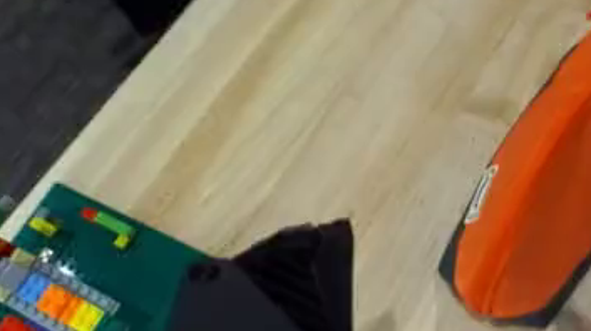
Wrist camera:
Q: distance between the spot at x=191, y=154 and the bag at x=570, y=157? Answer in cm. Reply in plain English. The distance is about 28.5 centimeters.
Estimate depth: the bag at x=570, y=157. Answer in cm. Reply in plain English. 31.9 centimeters or so.
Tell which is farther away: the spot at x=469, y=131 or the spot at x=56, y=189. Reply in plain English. The spot at x=56, y=189.
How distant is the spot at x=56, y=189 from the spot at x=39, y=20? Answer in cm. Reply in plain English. Looks like 164.0 centimeters.
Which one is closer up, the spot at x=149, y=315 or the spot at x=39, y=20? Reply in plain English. The nearer one is the spot at x=149, y=315.
